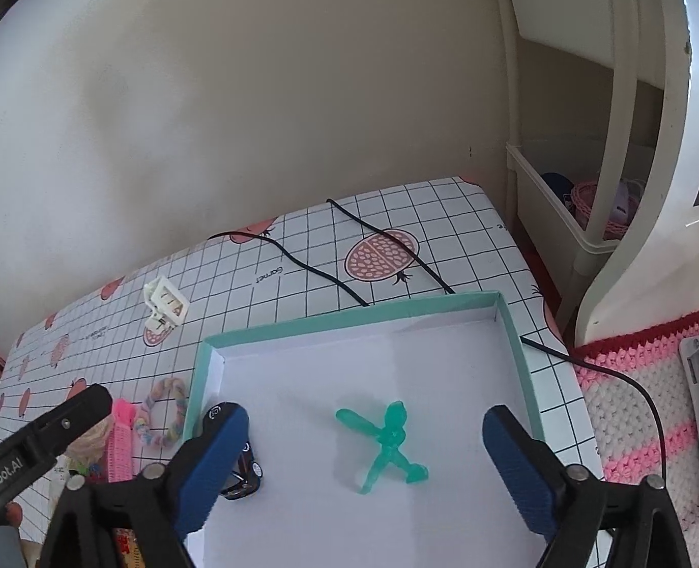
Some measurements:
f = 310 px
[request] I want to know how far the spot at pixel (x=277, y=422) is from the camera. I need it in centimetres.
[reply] 20.2
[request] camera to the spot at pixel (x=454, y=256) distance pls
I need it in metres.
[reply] 0.265
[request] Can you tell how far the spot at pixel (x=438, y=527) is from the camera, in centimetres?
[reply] 13.3
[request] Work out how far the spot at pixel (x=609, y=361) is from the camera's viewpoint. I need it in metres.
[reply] 0.161
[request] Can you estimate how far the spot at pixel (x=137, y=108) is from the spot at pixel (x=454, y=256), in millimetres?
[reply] 446
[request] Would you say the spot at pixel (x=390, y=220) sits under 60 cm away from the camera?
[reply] Yes
